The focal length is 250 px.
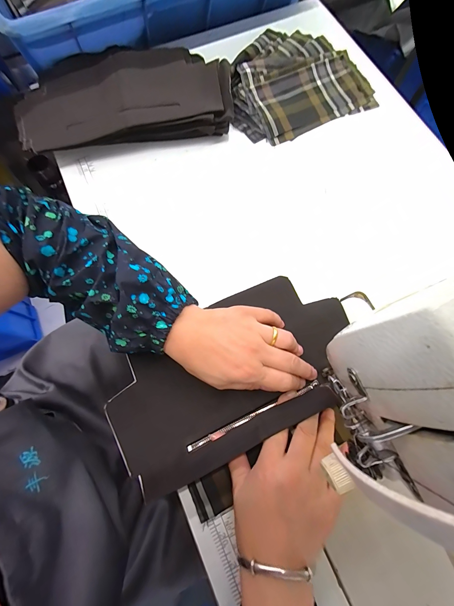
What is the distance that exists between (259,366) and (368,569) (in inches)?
8.91

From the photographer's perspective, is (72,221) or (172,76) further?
(172,76)

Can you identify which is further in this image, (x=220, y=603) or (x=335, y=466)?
(x=220, y=603)

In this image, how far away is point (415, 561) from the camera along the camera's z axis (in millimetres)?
245

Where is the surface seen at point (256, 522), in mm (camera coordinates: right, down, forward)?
(25, 185, 211)

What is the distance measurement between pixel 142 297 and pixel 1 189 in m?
0.17

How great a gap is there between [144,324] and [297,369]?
0.525ft

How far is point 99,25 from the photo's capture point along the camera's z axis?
14.65 inches

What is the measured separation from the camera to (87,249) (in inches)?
10.07

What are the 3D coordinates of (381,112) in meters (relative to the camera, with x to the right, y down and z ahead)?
(0.247, -0.304, 0.400)

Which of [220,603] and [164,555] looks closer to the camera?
[220,603]

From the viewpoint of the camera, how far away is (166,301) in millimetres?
248

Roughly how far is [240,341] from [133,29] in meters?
0.53

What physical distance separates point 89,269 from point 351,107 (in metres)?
0.46

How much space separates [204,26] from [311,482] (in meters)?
0.70

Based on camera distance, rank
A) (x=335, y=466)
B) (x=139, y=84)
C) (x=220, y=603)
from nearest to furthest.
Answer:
(x=335, y=466) → (x=220, y=603) → (x=139, y=84)

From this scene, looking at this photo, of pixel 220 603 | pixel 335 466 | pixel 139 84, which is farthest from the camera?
pixel 139 84

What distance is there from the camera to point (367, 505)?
256mm

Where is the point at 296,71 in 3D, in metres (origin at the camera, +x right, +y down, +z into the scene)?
(0.107, -0.355, 0.385)

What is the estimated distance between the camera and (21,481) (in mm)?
215

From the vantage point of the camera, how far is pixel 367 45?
933mm

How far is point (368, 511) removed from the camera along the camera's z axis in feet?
0.83

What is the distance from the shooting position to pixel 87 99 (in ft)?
1.17
